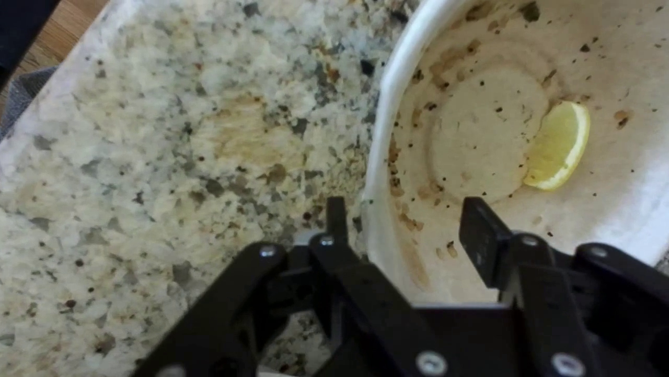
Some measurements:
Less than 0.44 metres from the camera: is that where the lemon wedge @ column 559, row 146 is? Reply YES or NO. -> YES
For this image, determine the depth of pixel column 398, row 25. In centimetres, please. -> 19.2
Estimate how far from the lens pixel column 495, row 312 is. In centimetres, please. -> 9.5
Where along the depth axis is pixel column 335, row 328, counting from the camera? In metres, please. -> 0.108
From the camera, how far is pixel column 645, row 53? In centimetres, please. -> 20.1
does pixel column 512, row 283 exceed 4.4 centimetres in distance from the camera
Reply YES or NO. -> YES
